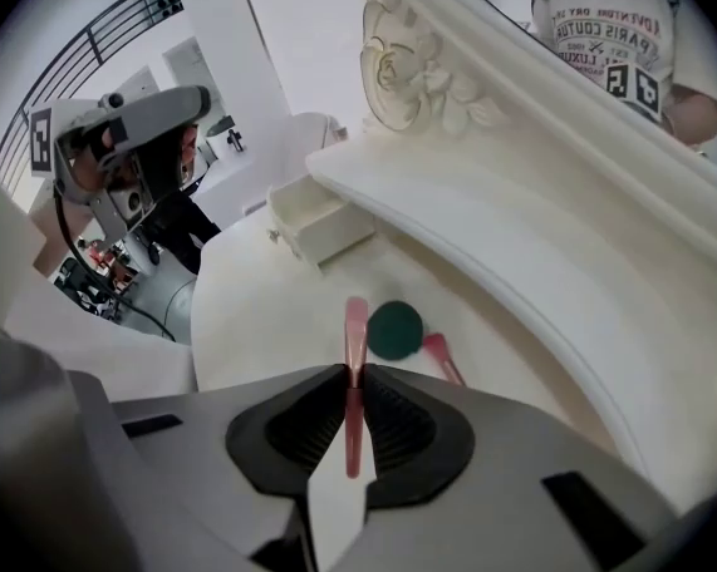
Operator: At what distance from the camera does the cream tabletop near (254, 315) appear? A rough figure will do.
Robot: 23 cm
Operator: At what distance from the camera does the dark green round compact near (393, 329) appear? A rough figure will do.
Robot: 18 cm
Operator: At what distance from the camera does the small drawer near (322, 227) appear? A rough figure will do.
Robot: 20 cm
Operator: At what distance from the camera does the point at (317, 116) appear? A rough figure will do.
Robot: 44 cm
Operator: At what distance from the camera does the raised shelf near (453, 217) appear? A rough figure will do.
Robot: 13 cm
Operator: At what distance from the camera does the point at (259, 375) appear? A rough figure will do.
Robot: 19 cm
